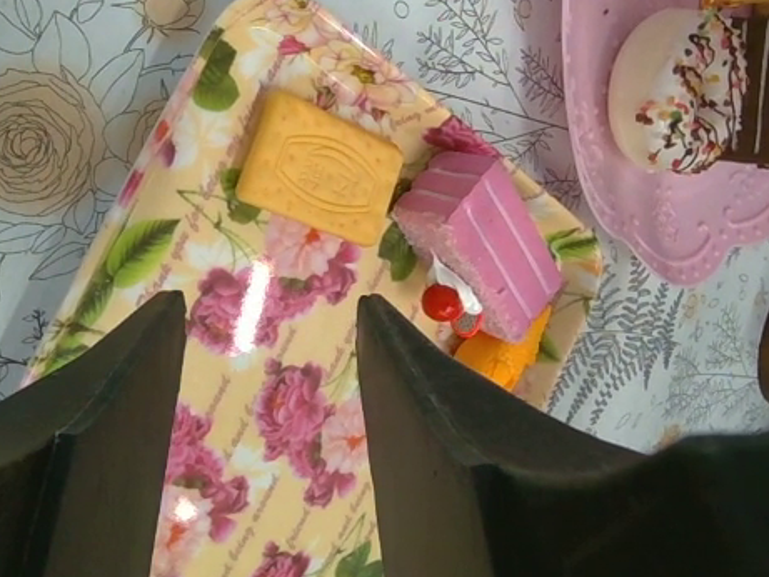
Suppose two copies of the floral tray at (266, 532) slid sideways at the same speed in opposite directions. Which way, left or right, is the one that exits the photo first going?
left
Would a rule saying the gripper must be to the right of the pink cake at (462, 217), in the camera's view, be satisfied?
no
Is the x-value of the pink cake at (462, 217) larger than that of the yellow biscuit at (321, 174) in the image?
yes
